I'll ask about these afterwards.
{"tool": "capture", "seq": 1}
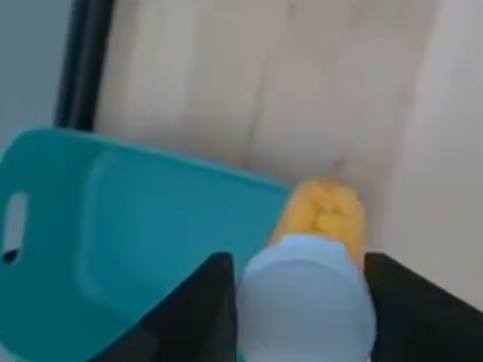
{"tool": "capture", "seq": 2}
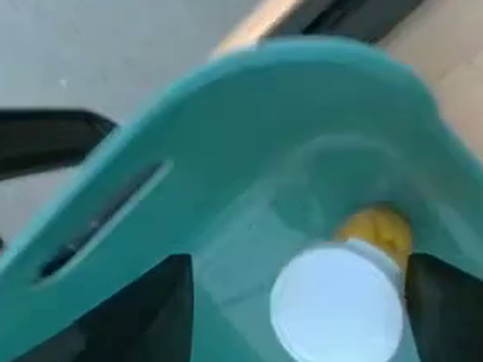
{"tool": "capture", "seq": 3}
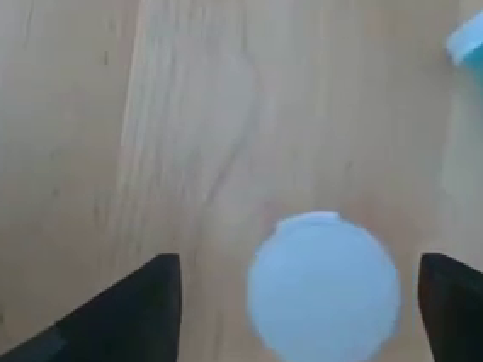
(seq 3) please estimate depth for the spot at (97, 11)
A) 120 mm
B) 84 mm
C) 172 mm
C
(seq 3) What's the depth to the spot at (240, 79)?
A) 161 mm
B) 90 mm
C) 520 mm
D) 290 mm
A
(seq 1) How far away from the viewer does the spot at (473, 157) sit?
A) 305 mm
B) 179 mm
A
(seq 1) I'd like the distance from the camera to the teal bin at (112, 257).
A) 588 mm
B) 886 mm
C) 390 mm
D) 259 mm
C
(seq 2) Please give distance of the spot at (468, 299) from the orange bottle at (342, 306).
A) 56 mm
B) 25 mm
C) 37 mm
B
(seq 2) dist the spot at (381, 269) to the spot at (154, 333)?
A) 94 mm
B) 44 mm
B
